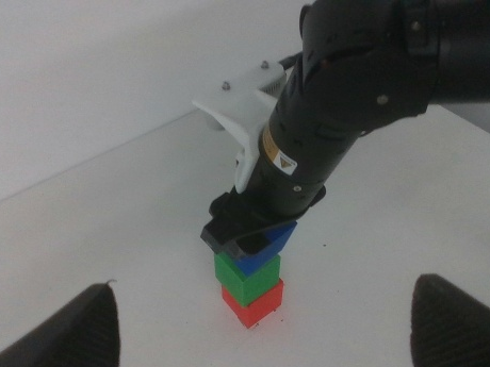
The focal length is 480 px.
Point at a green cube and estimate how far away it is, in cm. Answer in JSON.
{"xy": [246, 287], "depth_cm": 49.0}
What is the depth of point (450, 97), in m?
0.249
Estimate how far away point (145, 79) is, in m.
0.739
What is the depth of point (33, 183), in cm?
71.2
